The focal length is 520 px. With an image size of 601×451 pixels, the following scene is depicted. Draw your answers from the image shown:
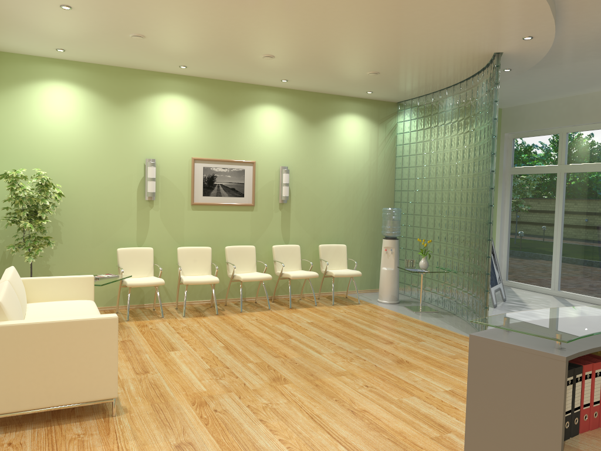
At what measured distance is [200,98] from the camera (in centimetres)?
763

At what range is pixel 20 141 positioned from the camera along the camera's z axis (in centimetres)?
664

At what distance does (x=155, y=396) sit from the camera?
13.8ft

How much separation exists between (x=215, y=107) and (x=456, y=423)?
560 centimetres

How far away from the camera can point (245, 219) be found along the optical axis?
26.4 ft

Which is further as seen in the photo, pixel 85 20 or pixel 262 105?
pixel 262 105

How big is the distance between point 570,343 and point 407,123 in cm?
720

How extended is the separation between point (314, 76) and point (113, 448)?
5552 mm

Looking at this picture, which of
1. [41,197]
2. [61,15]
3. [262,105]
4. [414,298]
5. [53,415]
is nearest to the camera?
[53,415]

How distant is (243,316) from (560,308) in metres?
5.07

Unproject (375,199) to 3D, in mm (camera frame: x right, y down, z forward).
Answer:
(1308, -446, 9099)

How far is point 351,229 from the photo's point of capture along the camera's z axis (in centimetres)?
892

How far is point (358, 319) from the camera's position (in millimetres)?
7108

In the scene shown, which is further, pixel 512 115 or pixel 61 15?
pixel 512 115

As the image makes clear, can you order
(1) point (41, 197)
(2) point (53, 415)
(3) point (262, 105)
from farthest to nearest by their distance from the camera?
(3) point (262, 105) → (1) point (41, 197) → (2) point (53, 415)

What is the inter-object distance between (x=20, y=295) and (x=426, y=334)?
4.46 meters

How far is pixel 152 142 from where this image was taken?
7366 millimetres

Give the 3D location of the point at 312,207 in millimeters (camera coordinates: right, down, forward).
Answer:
(198, -304, 8554)

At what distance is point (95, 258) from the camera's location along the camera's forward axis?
7121 millimetres

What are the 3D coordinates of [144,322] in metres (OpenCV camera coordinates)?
(-1.99, 1.23, 6.62)

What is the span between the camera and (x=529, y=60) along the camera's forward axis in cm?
625

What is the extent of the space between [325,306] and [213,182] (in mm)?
2517

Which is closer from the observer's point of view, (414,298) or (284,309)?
(284,309)
